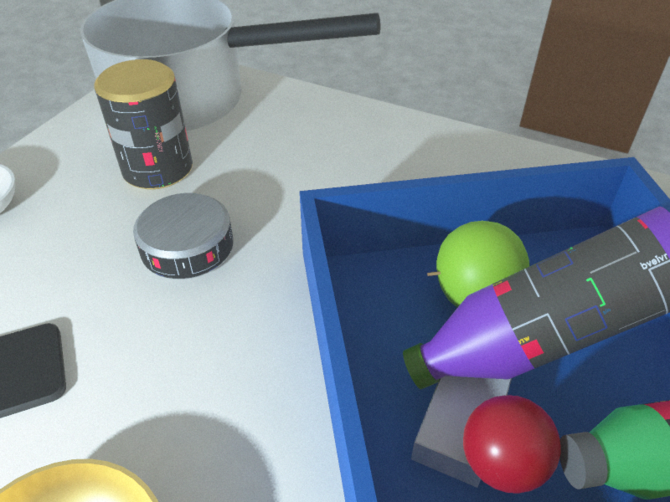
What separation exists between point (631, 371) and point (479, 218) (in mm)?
176

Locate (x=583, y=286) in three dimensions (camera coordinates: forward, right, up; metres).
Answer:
(0.368, 0.152, -0.022)

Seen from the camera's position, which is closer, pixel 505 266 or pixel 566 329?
pixel 566 329

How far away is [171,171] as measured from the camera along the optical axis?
2.001ft

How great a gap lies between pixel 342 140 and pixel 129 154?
23.1cm

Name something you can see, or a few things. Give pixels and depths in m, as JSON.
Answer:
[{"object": "can", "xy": [145, 122], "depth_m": 0.561}, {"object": "ball", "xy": [512, 443], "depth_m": 0.340}, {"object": "bottle", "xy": [623, 452], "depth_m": 0.337}]

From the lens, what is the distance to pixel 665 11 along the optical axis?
1.723 meters

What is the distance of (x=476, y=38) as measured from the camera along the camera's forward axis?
2.648 meters

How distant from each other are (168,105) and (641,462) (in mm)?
475

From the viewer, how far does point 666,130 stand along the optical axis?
2.153 meters

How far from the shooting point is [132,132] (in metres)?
0.566

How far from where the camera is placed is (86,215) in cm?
59.3

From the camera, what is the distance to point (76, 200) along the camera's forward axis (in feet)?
1.998

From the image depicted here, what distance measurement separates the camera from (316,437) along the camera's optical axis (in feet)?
1.407

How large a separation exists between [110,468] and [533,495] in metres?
0.271

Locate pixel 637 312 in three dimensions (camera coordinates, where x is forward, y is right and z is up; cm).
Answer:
(36.5, 18.4, -3.7)

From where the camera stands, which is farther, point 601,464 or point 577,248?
point 577,248

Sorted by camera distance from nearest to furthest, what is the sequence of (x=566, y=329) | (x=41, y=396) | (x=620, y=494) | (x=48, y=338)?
(x=566, y=329), (x=620, y=494), (x=41, y=396), (x=48, y=338)
